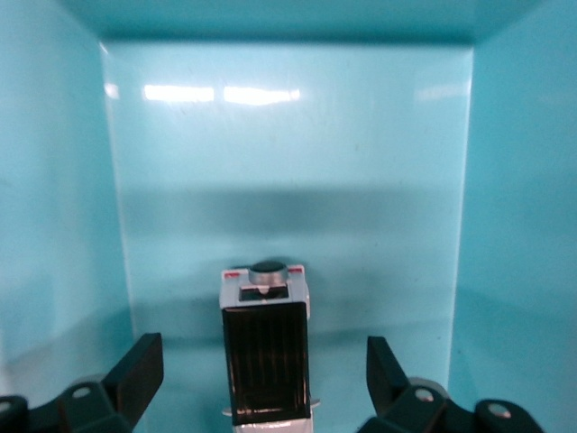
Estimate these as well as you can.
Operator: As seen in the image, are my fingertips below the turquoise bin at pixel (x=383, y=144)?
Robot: Yes.
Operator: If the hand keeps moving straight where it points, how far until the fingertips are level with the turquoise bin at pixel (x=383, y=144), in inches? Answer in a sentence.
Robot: To be level with the turquoise bin at pixel (x=383, y=144), the gripper must still advance 2.7 in.
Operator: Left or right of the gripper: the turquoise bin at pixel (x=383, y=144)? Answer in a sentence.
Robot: From the hand's current position, the turquoise bin at pixel (x=383, y=144) is to the right.
